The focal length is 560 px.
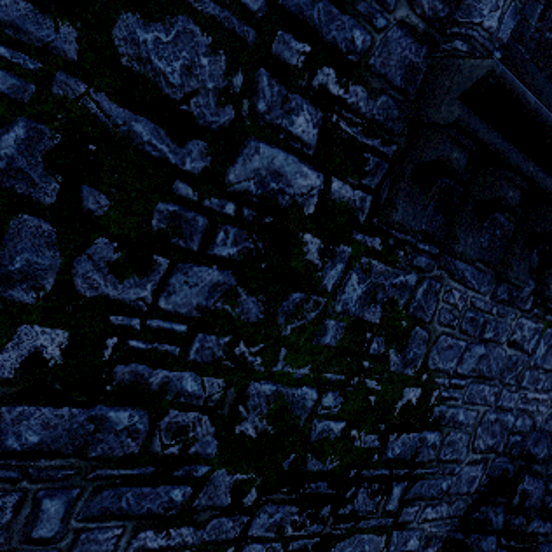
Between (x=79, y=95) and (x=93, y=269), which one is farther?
(x=93, y=269)

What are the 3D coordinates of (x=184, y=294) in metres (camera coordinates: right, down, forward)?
(-0.58, 0.12, 3.72)

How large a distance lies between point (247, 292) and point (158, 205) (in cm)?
92

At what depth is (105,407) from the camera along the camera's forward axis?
12.0 feet

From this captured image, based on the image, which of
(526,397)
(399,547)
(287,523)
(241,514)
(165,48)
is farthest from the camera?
(526,397)

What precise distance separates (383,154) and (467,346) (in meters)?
2.52

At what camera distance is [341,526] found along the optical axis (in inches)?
214

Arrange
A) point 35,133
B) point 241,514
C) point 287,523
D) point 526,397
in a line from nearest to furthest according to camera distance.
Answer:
1. point 35,133
2. point 241,514
3. point 287,523
4. point 526,397

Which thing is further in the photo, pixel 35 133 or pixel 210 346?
pixel 210 346

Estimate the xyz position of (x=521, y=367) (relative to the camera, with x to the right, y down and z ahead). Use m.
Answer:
(2.99, 1.11, 6.55)

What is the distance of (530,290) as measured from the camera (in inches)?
242

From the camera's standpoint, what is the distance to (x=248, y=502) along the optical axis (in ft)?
15.2

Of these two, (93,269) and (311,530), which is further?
(311,530)

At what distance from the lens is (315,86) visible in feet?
12.4

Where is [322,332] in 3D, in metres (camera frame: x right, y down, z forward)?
(0.39, 0.46, 4.51)

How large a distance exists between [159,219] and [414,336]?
281 cm

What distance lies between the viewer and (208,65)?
3342 millimetres

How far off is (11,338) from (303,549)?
11.2ft

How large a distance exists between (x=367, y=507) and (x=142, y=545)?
94.3 inches

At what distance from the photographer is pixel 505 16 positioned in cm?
432

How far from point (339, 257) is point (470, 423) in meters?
3.15

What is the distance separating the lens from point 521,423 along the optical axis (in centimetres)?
697

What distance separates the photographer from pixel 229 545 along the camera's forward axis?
15.3 feet
